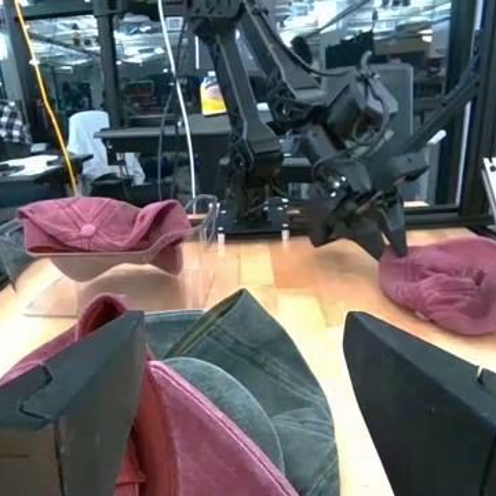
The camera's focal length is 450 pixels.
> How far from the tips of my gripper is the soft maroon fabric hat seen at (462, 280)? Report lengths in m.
0.435m.
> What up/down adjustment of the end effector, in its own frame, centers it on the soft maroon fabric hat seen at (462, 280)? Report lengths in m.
0.129m down.
